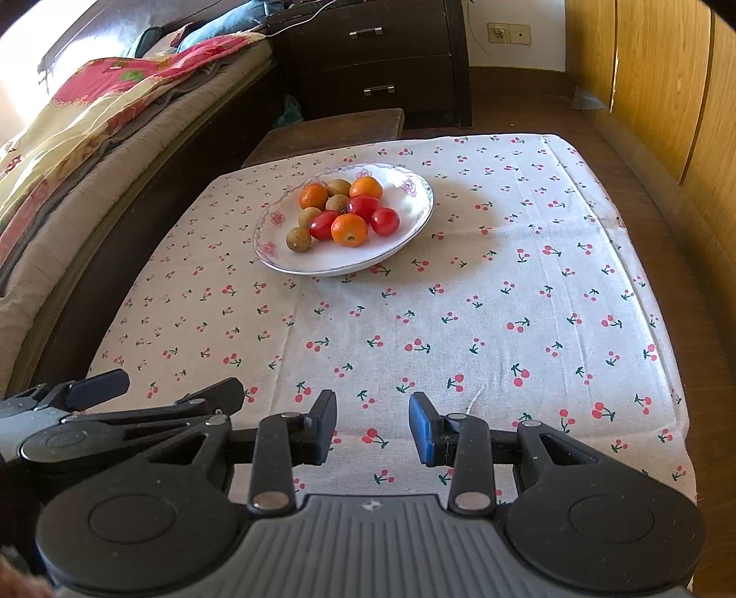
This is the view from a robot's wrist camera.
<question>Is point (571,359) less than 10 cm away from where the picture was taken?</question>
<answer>No</answer>
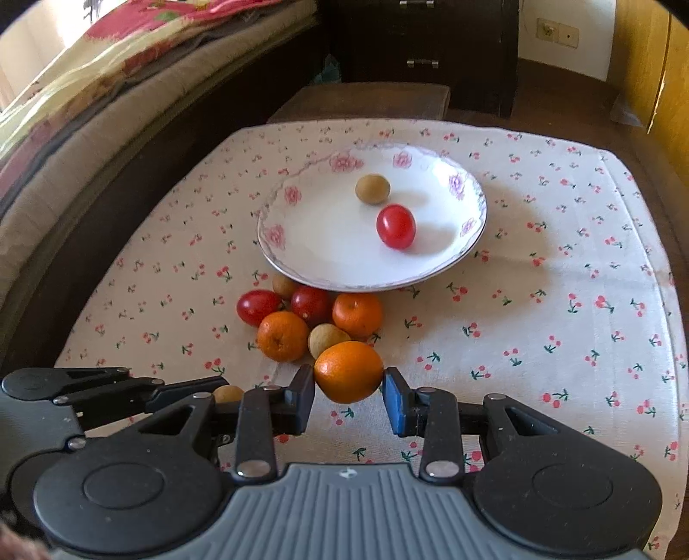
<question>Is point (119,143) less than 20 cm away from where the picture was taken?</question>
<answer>No</answer>
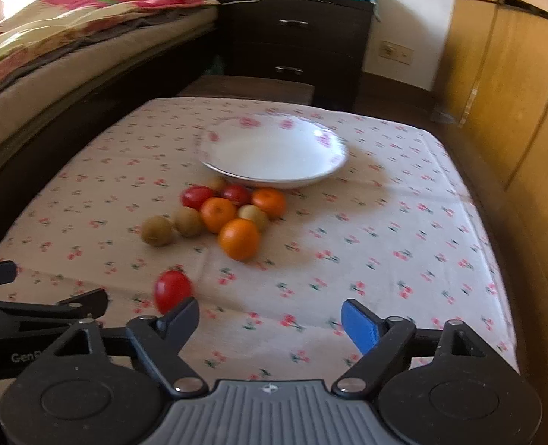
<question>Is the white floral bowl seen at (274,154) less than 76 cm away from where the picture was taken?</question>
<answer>Yes</answer>
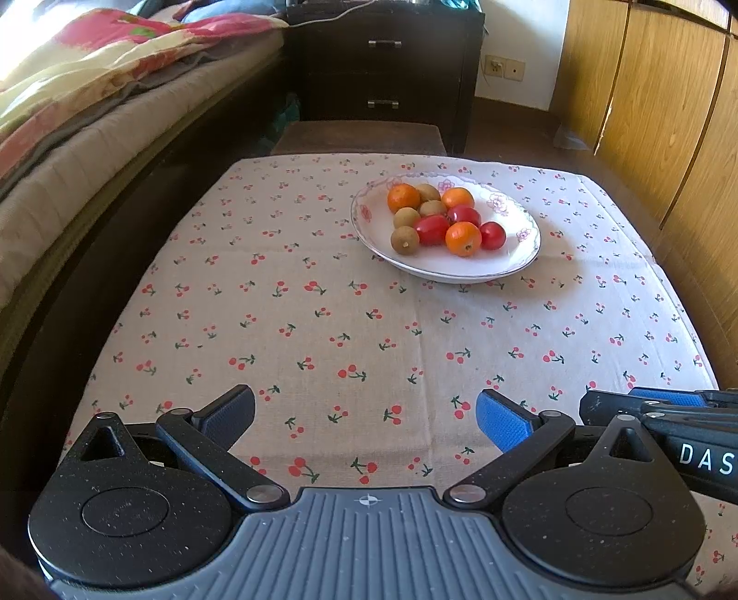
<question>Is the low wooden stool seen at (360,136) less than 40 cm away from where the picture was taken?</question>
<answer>No</answer>
